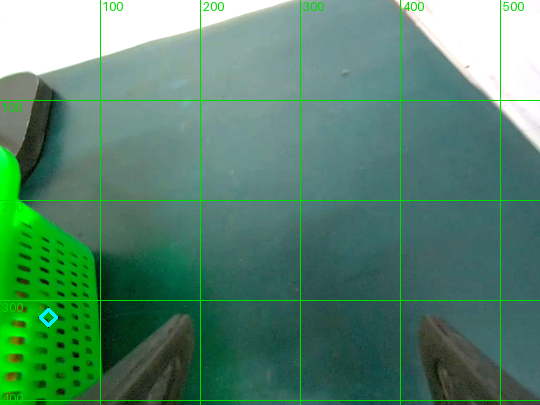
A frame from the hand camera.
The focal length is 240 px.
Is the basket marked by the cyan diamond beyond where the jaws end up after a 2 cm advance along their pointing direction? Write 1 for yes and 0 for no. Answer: 1
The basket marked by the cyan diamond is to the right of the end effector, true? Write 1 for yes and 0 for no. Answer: 0
